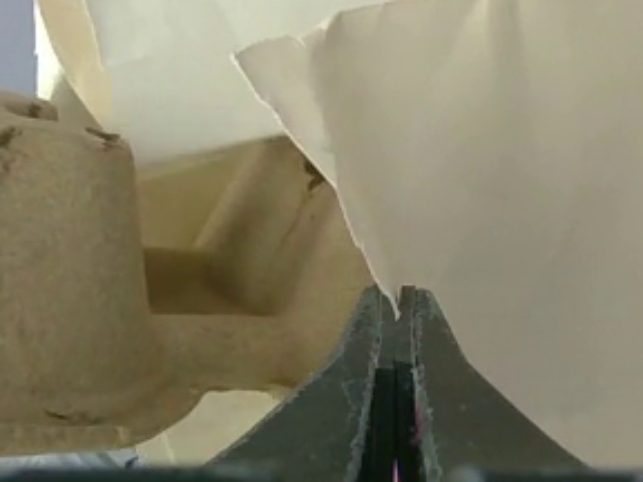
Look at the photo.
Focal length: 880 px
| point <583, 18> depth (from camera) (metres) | 0.170 |
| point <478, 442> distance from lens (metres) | 0.082 |
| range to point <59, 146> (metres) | 0.149 |
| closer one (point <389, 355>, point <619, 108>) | point <389, 355> |
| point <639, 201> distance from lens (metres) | 0.179 |
